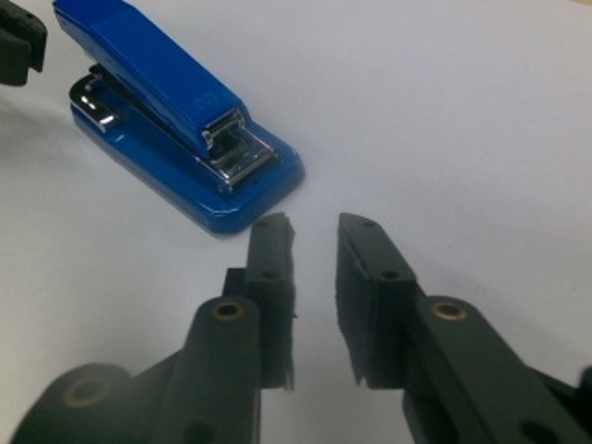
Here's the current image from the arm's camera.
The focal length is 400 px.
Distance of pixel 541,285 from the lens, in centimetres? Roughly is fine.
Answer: 14 cm.
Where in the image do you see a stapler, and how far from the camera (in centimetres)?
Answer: 171,111, 15 cm
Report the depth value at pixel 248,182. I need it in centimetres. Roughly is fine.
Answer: 16 cm.
